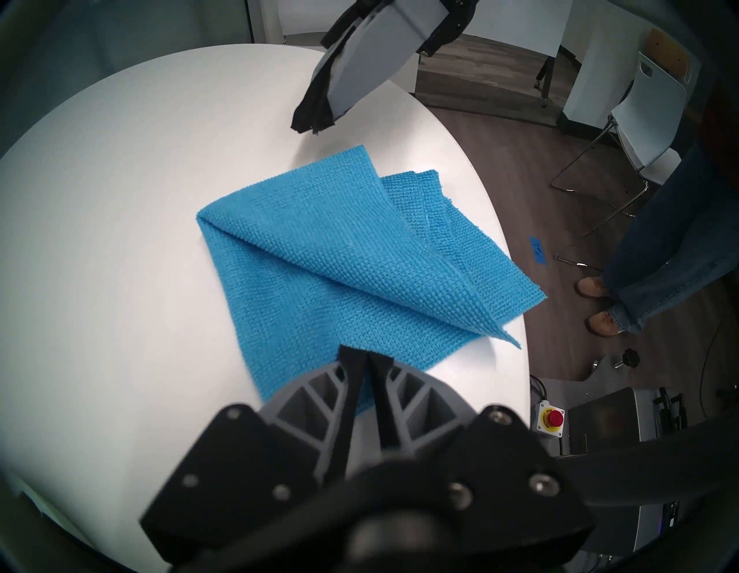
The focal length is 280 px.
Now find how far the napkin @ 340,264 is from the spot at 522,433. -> About 3.7 inches, straight-line.
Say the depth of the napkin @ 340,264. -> Approximately 5.0 inches.
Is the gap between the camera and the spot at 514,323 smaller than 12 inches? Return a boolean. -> true
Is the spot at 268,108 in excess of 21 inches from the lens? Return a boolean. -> false
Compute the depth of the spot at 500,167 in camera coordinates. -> About 56.8 inches from the camera.
